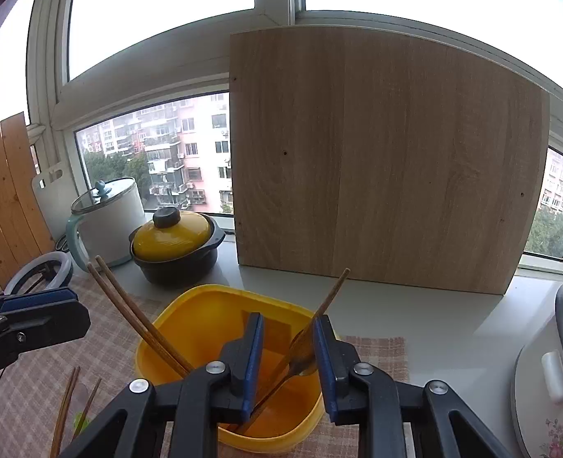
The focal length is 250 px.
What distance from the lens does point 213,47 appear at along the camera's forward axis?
1.121 feet

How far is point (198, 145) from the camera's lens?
0.53 metres

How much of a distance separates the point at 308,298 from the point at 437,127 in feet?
1.09

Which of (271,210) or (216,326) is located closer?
(216,326)

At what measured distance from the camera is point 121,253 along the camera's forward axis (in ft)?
1.53

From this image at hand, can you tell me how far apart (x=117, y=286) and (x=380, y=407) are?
17.6 centimetres

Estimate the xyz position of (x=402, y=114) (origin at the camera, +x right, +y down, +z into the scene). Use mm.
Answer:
(169, -166, 304)

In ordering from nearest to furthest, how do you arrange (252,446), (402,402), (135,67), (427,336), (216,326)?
1. (402,402)
2. (252,446)
3. (216,326)
4. (427,336)
5. (135,67)

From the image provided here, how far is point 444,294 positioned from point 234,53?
0.54 m

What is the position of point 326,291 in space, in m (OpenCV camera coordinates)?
(0.075, 0.103, 0.405)

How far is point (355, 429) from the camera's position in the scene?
0.20 meters

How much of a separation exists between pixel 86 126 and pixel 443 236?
90.2 cm

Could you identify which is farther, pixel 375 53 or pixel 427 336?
pixel 427 336

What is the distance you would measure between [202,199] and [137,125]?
0.27m

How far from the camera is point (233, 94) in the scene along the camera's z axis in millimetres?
350

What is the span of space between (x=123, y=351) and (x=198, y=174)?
41.4 cm

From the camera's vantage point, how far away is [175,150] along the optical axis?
548mm

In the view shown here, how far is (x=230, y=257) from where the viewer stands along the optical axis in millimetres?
493

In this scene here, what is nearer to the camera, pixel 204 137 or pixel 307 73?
pixel 307 73

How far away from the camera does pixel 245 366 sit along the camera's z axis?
75 millimetres

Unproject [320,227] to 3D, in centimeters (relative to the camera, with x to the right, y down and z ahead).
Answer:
(6.3, -0.3, 40.4)

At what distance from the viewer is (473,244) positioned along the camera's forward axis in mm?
341

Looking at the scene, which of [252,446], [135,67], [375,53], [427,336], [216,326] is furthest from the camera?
[135,67]
